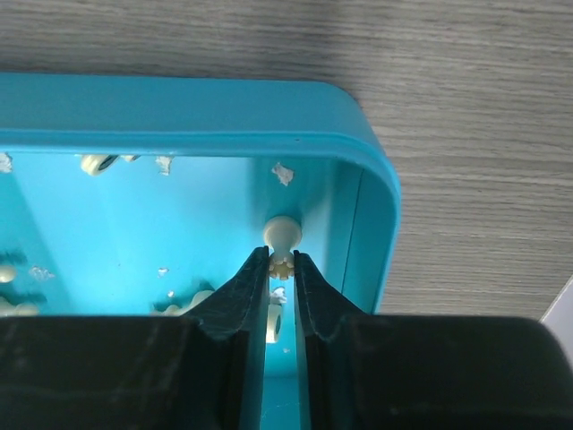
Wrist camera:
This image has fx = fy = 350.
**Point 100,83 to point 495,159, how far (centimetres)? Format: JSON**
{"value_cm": 15.3}

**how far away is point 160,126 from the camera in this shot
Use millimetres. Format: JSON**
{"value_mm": 85}

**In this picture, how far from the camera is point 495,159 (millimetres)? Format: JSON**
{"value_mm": 144}

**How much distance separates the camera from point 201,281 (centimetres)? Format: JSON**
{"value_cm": 18.0}

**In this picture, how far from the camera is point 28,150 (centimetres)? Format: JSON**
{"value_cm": 8.0}

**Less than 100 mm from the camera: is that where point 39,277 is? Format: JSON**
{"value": false}

